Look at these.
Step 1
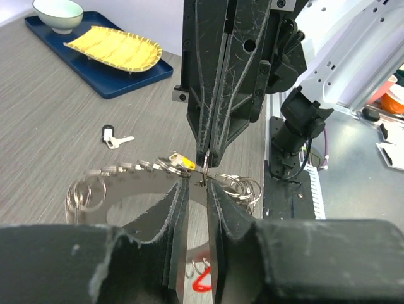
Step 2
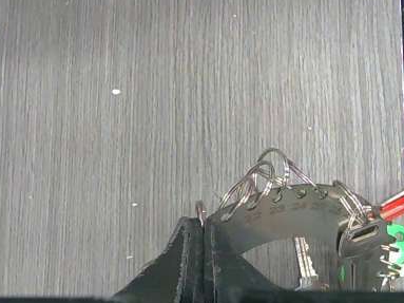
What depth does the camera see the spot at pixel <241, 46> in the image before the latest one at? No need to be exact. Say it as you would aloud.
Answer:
Sixteen centimetres
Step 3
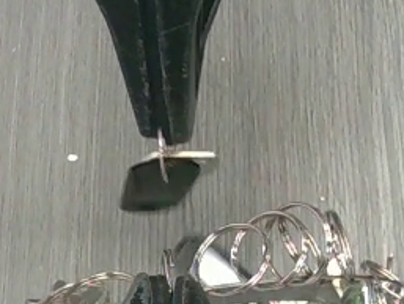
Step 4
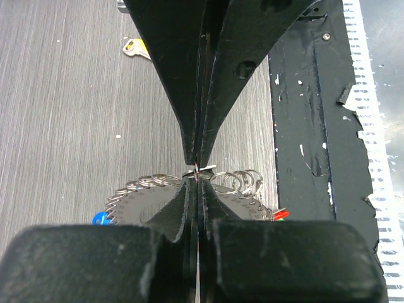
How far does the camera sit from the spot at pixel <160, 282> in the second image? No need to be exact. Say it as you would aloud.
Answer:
Nine centimetres
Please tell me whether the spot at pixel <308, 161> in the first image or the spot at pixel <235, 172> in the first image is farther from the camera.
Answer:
The spot at pixel <308, 161> in the first image
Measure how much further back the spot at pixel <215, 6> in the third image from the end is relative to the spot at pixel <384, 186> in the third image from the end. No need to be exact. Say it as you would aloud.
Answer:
Four centimetres
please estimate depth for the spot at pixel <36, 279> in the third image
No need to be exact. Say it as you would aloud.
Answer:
Thirty-one centimetres
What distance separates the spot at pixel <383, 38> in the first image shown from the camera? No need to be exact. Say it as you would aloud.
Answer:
Thirty-seven centimetres
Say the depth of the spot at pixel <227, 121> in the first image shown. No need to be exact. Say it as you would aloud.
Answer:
Fifteen centimetres
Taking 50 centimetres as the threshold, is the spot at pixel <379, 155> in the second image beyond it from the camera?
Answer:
No
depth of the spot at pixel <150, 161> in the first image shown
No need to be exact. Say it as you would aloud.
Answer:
Forty-six centimetres
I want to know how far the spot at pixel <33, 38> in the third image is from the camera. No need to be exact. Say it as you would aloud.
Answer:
Thirty-seven centimetres
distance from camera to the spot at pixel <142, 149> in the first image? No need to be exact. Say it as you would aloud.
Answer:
Forty-seven centimetres
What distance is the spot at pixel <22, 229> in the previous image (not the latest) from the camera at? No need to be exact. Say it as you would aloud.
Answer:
Thirty-three centimetres
